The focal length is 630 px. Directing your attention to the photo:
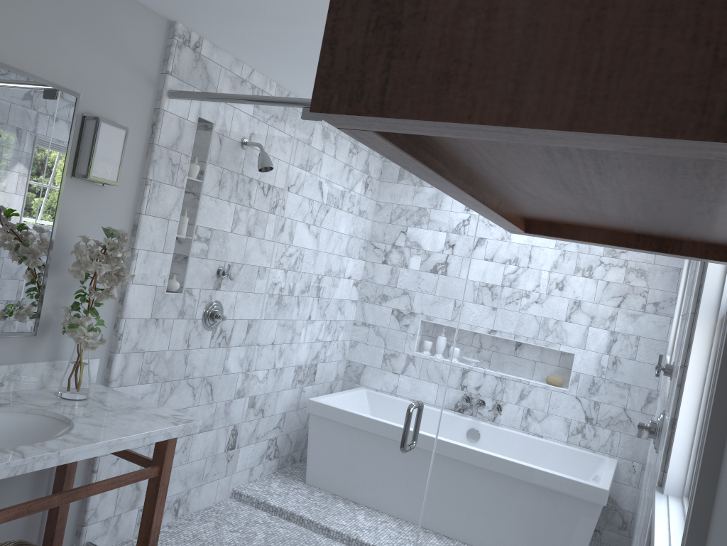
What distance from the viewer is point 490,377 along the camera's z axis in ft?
19.8

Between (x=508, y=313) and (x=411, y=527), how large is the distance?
2.41m

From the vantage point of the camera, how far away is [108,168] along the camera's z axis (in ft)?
8.54

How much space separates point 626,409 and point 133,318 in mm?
4559

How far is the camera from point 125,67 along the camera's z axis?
2.70 meters

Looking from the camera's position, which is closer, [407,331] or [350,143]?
[407,331]

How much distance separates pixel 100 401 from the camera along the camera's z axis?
2557 mm

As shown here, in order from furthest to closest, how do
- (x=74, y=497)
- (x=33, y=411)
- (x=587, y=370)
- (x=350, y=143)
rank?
(x=350, y=143), (x=587, y=370), (x=33, y=411), (x=74, y=497)

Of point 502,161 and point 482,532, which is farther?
point 482,532

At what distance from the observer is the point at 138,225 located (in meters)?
2.87

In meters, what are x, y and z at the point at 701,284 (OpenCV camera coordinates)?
(1.02, 0.03, 1.89)

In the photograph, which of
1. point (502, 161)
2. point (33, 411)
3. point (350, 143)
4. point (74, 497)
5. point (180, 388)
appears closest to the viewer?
point (502, 161)

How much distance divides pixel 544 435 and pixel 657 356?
1.41 metres

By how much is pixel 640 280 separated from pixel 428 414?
8.55 ft

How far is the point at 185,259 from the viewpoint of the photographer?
581 cm

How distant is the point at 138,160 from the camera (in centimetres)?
285

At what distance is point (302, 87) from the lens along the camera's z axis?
3.58m

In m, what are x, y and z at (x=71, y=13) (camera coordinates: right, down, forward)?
(-1.13, -1.00, 2.43)

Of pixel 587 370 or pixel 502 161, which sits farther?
pixel 587 370

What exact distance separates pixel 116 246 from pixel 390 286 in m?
4.53

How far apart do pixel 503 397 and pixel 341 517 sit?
199cm

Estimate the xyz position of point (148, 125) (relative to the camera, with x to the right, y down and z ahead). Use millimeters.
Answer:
(-981, -670, 2866)

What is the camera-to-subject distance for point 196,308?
5557 mm
